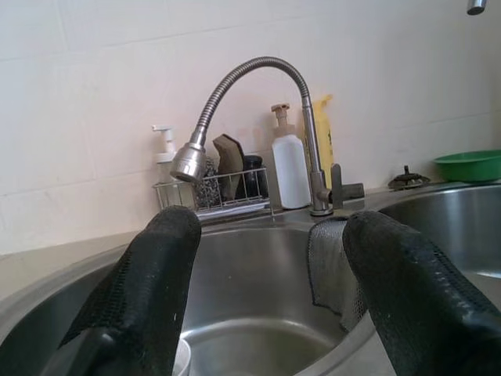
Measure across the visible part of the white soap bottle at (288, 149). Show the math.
Real size ~ 18.5 cm
Edges: (281, 104), (297, 208)
Apparent size = sqrt((297 - 281)**2 + (208 - 104)**2) = 105 px
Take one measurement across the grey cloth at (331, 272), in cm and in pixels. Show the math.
Real size ~ 14.0 cm
Edges: (320, 222), (345, 329)
Apparent size = sqrt((345 - 320)**2 + (329 - 222)**2) = 110 px
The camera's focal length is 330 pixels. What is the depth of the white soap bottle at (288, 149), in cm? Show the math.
Distance = focal length * real size / apparent size = 330 * 18.5 / 105 = 58.1 cm
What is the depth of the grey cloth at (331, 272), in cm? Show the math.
Distance = focal length * real size / apparent size = 330 * 14.0 / 110 = 42.0 cm
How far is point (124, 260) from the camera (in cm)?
6.7
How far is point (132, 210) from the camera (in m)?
0.604
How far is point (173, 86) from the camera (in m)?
0.590
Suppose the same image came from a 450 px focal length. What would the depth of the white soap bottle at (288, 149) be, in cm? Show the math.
Distance = focal length * real size / apparent size = 450 * 18.5 / 105 = 79.3 cm
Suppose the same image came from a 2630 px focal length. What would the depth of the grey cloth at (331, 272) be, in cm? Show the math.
Distance = focal length * real size / apparent size = 2630 * 14.0 / 110 = 334.7 cm
